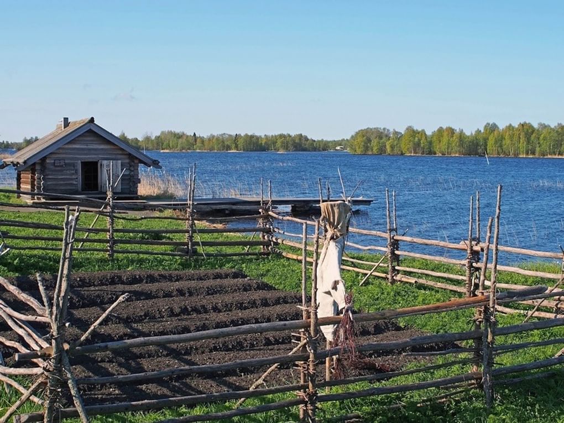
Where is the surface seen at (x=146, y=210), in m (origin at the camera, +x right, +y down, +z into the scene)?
(-4.98, -0.02, 24.16)

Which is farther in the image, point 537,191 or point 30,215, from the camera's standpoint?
point 537,191

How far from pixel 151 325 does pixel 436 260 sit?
6.30 m

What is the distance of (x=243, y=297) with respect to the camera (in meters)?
11.8

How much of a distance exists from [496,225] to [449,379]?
6.16 ft

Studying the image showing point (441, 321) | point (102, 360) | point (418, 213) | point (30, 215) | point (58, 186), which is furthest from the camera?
point (418, 213)

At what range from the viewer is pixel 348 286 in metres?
13.4

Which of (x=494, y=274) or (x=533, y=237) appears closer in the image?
(x=494, y=274)

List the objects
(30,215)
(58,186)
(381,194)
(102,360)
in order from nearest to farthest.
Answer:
(102,360) < (30,215) < (58,186) < (381,194)

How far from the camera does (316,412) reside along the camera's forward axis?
6.55m

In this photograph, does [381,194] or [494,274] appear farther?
[381,194]

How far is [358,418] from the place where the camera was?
260 inches

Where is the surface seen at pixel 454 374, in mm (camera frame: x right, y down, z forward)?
(2078, 1968, 7906)

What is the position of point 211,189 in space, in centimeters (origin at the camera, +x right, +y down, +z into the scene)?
(-456, -140, 4244)

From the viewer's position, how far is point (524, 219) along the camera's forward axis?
104 feet

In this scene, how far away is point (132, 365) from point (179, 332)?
1.58 m

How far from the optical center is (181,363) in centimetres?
862

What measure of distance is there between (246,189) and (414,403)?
41998 millimetres

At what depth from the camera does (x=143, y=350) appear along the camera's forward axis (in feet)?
29.2

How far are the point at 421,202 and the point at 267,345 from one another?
109ft

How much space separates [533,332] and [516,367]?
2895 mm

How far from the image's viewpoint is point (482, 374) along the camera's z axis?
7172 millimetres

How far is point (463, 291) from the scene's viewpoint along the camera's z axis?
12.5 metres
